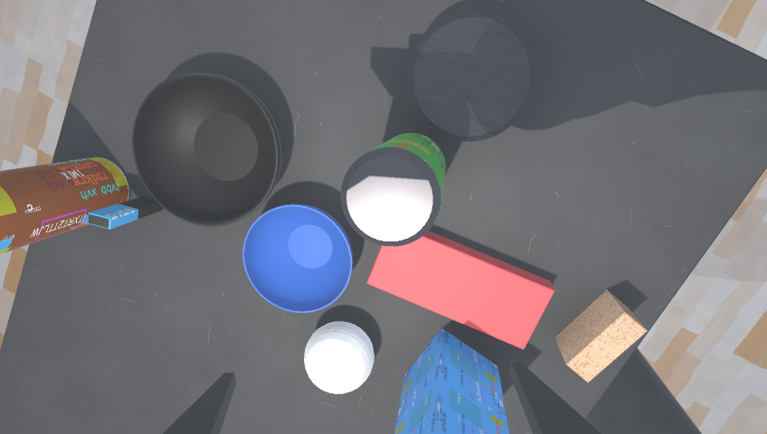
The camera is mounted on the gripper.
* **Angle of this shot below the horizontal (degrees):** 74
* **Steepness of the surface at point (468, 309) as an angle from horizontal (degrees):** 0
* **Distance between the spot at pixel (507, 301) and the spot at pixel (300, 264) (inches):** 7
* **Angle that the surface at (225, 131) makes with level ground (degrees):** 0
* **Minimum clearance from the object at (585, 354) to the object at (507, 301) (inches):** 1
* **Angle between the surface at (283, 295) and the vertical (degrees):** 23
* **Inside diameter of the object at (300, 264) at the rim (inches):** 3
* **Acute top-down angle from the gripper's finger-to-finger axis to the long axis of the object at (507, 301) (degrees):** 22
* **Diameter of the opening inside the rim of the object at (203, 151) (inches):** 4
